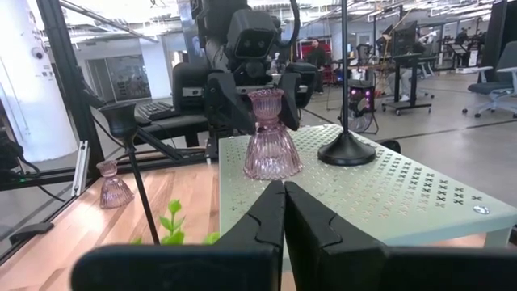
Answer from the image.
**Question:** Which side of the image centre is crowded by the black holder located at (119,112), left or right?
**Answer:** left

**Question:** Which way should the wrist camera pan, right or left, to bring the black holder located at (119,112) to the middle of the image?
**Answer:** left

